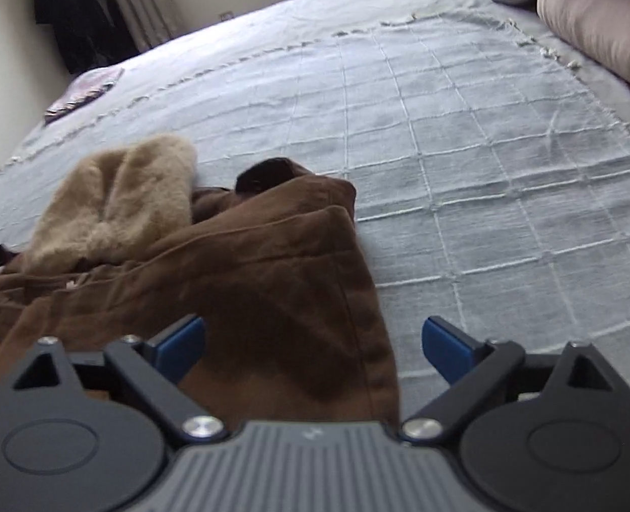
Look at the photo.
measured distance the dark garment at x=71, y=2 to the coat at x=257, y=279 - 2452 millimeters
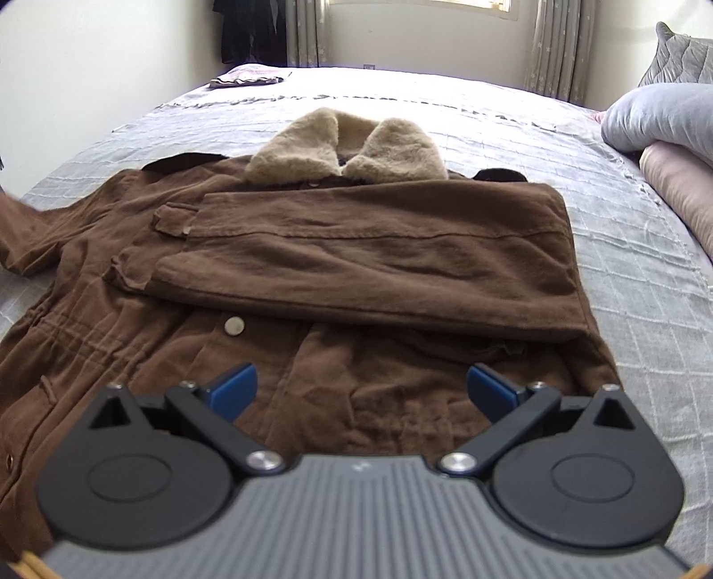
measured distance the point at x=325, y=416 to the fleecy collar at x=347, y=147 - 409 millimeters
